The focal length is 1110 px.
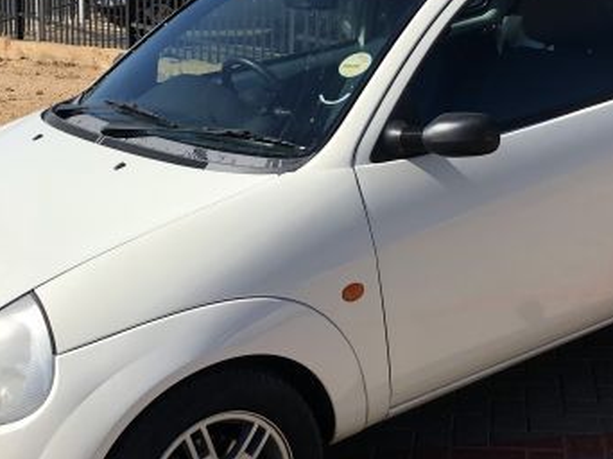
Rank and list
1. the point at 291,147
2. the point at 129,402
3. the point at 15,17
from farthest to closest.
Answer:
the point at 15,17 → the point at 291,147 → the point at 129,402

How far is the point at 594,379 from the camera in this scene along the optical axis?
14.2 feet

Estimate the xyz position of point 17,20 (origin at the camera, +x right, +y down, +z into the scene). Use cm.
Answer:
(-377, -272, 1433)

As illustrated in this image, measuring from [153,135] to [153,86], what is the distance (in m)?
0.46

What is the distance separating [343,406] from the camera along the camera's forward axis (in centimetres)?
314

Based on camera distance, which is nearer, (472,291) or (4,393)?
(4,393)

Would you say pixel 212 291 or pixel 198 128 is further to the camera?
pixel 198 128

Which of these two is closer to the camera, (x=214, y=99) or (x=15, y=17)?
(x=214, y=99)

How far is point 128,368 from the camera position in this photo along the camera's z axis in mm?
2704

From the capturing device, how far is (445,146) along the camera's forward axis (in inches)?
121

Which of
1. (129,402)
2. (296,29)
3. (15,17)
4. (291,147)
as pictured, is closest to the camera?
(129,402)

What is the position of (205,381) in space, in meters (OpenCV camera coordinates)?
(-0.25, 0.38, 2.82)

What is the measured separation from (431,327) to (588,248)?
2.18 ft

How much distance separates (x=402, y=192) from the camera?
3.14 metres

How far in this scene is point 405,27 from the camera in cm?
333

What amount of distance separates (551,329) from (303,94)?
3.60 feet

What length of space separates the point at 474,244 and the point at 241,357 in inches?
32.2

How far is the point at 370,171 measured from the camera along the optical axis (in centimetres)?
311

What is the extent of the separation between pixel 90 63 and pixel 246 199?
1042cm

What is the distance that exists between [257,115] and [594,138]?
3.55 feet

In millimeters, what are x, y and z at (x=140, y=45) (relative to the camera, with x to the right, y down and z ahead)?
(-636, -705, 4220)

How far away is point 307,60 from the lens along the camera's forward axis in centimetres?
363

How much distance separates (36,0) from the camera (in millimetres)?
14206
